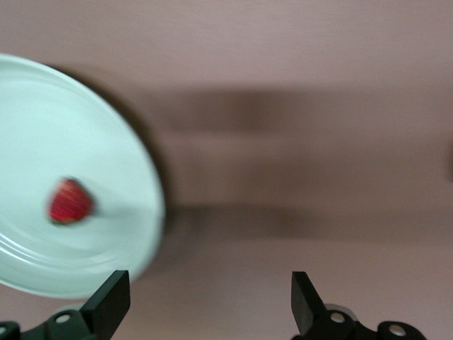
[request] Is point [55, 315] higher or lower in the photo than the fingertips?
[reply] Point [55, 315] is lower in the photo.
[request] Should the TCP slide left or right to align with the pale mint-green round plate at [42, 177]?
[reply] To line up with the pale mint-green round plate, the gripper must shift left.
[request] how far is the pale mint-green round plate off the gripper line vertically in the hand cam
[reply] The gripper's vertical error to the pale mint-green round plate, expressed in its own frame, is 0.053 meters up.
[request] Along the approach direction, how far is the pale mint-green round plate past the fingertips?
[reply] The forward offset of the pale mint-green round plate from the gripper's fingertips along the approach axis is 0.064 meters.
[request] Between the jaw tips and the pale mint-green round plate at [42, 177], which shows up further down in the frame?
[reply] The jaw tips are further down in the frame.
